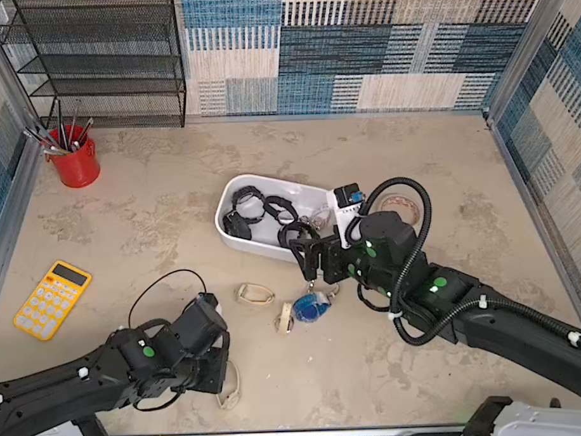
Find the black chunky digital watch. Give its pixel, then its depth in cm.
(235, 225), 96.2 cm
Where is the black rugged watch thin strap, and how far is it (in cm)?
(248, 202), 106.8 cm
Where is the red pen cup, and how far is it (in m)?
(80, 168), 1.103 m
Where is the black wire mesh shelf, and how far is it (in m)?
(101, 54), 1.121 m
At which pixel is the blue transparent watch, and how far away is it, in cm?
(309, 307), 85.4 cm
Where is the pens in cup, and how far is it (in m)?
(59, 141), 1.068 m
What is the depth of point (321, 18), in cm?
106.0
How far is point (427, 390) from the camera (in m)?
0.823
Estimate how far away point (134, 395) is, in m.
0.582
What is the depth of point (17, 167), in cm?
120.6
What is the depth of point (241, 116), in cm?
126.3
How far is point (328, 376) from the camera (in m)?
0.837
